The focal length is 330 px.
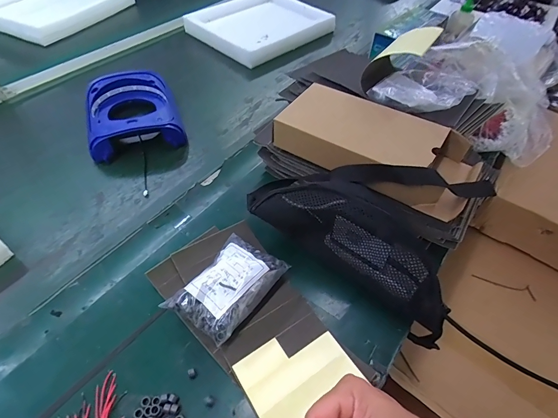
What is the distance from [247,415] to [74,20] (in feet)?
3.31

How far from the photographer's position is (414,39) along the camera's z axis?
0.58 m

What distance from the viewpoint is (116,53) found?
2.773 feet

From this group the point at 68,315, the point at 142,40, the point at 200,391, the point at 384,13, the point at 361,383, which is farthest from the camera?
the point at 384,13

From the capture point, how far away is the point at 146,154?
2.045ft

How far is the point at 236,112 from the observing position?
731 mm

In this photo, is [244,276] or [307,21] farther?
[307,21]

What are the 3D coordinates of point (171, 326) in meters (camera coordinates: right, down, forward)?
(-0.137, 0.150, 0.423)

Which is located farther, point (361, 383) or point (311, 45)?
point (311, 45)

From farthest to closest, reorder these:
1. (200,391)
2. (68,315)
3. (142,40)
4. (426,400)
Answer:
(142,40) > (426,400) > (68,315) > (200,391)

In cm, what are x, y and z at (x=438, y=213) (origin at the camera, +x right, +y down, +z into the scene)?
(21.7, 0.6, 45.0)

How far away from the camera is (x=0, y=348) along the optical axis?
0.40 metres

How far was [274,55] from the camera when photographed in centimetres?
83.7

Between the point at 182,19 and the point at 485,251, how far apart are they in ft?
3.05

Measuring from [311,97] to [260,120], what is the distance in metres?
0.17

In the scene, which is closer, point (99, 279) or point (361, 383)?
point (361, 383)

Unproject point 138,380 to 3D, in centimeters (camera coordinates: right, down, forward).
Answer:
(-16.2, 19.8, 38.2)

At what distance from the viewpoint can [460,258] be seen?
26.90 inches

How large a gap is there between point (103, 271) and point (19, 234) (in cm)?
16.4

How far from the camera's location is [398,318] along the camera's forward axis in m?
0.43

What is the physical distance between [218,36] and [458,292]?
32.20 inches

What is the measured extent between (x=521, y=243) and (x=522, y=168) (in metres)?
0.16

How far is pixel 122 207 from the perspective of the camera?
0.55 m
